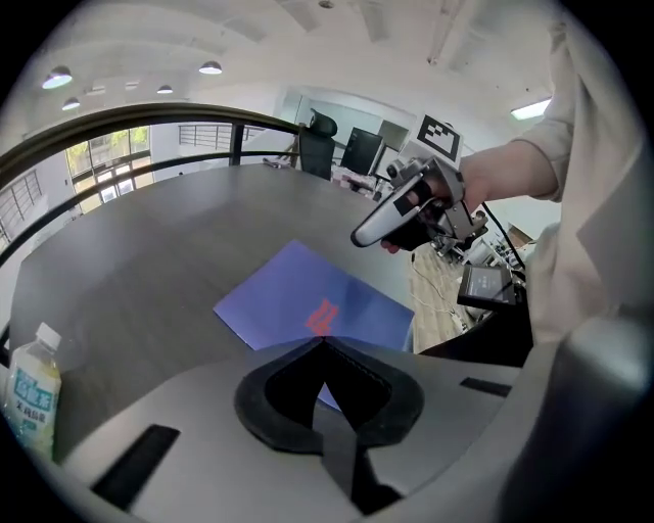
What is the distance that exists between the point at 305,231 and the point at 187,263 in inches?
9.09

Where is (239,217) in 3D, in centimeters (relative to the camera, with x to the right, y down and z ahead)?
(-18.4, -9.4, 31.0)

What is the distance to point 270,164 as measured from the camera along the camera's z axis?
712mm

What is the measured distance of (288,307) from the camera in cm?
18.2

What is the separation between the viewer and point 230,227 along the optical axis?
0.28 meters

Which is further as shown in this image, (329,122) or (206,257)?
(329,122)

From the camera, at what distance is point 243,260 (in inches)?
8.98

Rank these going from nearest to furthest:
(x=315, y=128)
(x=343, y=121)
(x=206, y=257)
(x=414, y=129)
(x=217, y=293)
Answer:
(x=414, y=129)
(x=217, y=293)
(x=206, y=257)
(x=315, y=128)
(x=343, y=121)

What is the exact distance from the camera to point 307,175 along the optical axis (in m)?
0.75

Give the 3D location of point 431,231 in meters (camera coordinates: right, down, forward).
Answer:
(0.154, -0.040, 0.190)

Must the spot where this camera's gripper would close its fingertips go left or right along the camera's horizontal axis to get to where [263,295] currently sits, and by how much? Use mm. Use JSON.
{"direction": "left", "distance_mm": 84}

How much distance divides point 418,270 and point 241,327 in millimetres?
2083

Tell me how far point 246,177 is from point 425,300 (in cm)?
173.7

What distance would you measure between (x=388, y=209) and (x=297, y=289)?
0.487ft

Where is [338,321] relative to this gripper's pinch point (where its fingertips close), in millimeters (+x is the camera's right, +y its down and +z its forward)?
(12, 24, 73)

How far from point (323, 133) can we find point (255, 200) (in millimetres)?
973

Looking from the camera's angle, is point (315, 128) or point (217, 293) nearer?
point (217, 293)

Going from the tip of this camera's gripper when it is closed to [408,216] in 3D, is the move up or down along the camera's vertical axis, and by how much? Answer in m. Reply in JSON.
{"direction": "up", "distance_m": 0.101}

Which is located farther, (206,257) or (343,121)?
(343,121)

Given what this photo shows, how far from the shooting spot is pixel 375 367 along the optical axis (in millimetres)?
62

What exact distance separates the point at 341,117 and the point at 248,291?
5.13m

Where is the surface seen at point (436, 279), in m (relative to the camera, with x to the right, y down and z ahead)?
(1.489, 0.264, 1.736)

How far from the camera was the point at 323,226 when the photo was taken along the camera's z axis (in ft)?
1.23

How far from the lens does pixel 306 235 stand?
0.33 meters

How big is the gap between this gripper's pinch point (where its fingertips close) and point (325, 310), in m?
0.08

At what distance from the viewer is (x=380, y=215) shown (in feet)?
0.51

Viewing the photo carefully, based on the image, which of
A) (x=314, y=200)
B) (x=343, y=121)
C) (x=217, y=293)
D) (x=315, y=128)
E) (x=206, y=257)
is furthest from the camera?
(x=343, y=121)
